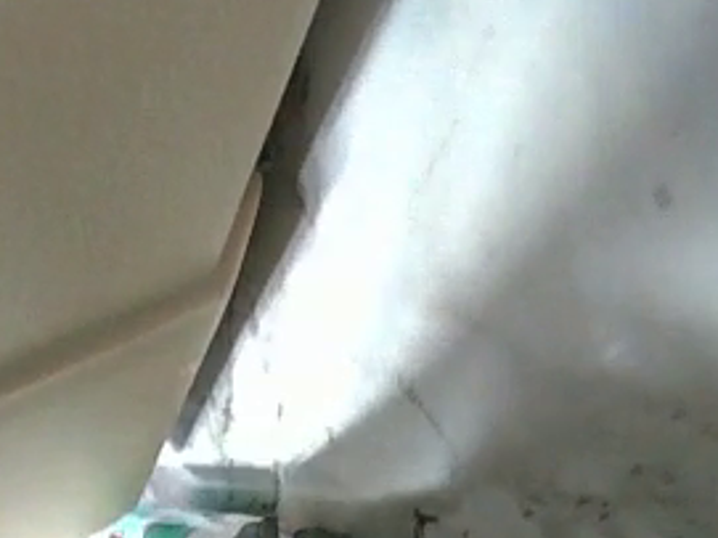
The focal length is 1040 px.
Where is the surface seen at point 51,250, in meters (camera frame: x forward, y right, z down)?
(0.085, -0.025, -0.001)

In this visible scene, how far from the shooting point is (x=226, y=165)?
0.313 ft

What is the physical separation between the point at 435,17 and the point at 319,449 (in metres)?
0.067

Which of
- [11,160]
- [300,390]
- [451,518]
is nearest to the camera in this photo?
[11,160]

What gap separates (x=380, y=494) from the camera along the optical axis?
4.89 inches

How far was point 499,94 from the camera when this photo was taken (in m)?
0.081

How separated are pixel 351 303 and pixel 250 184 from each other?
0.017m

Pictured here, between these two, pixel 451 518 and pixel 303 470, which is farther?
pixel 303 470

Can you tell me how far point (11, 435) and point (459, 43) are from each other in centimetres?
6.3

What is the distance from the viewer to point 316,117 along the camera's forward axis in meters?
0.105

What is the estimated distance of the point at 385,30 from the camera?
9.1cm

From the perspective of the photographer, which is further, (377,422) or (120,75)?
(377,422)

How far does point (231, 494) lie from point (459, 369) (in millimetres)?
85

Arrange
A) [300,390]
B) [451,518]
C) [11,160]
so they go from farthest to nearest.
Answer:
[300,390] → [451,518] → [11,160]

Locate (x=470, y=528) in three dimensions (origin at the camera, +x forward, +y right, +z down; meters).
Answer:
(0.108, 0.012, 0.028)

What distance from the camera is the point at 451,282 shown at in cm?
9.5

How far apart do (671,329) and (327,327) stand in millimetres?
53

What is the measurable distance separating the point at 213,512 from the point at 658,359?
11.8cm

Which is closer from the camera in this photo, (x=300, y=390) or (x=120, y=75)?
(x=120, y=75)

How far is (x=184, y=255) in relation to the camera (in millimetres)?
103

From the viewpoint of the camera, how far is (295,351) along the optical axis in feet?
0.426

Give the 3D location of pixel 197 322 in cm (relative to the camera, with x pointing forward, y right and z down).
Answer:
(12.1, -1.9, 0.6)

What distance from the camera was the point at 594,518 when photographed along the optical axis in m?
0.089
